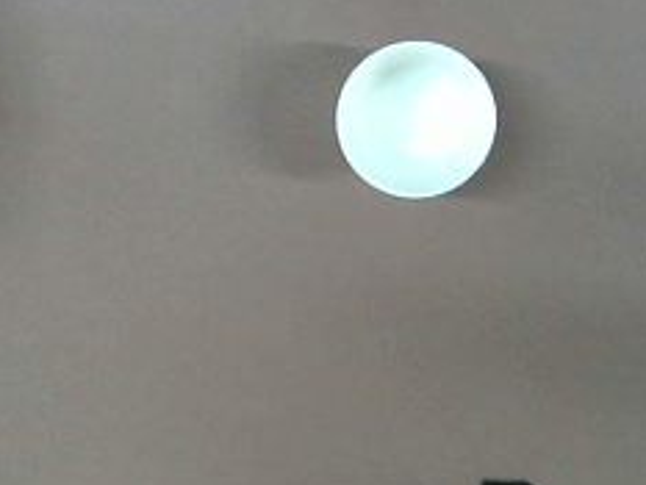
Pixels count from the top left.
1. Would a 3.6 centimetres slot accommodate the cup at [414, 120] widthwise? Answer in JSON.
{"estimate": false}
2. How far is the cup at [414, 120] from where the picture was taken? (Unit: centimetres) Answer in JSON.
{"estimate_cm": 53.8}
